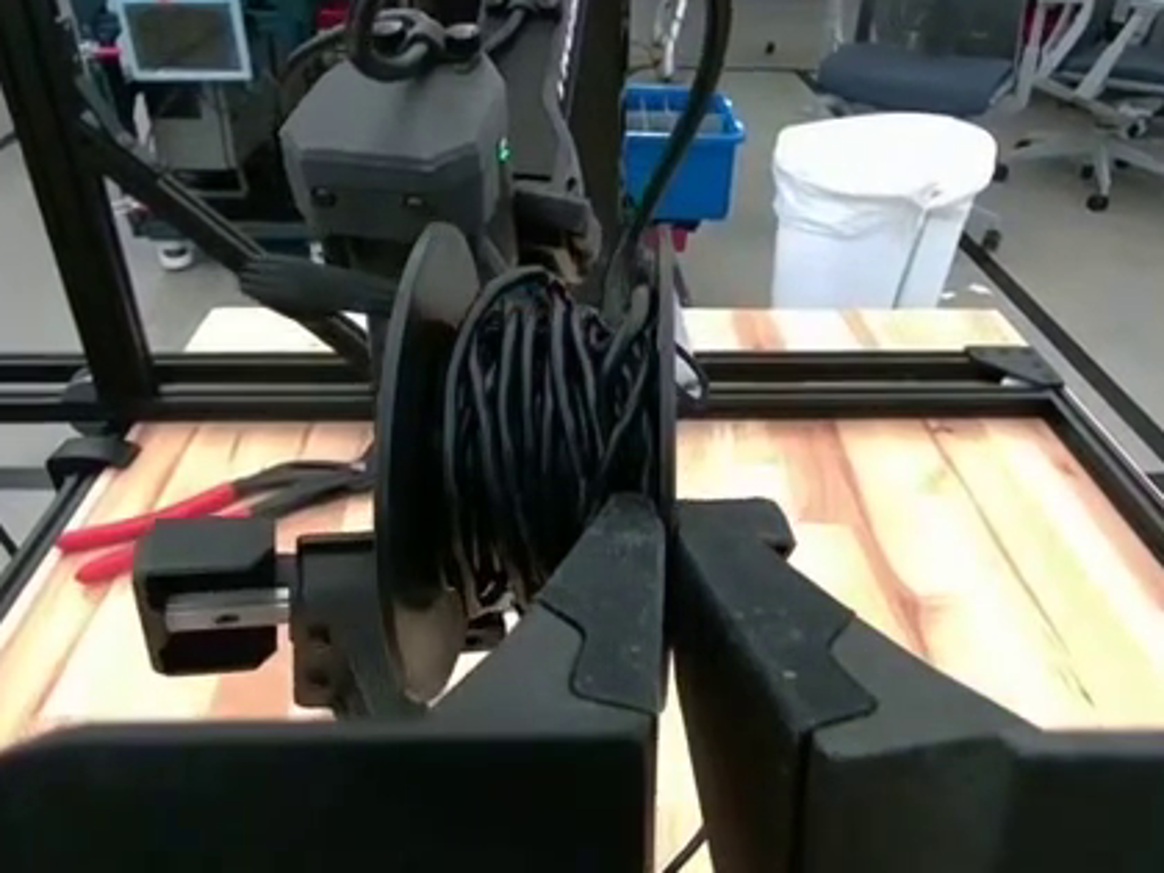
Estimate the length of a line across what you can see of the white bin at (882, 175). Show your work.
True size ≈ 38.0 cm
Edge pixels: (777, 210), (968, 210)
Size in pixels = 968 - 777 = 191 px
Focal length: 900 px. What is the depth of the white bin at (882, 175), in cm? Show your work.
Distance from the camera = focal length · true size / size in pixels = 900 · 38.0 / 191 = 179.1 cm
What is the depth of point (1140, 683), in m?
0.497
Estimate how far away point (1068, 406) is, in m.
0.705
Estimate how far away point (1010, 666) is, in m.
0.506
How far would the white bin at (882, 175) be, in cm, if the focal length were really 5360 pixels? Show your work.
Distance from the camera = focal length · true size / size in pixels = 5360 · 38.0 / 191 = 1066.4 cm
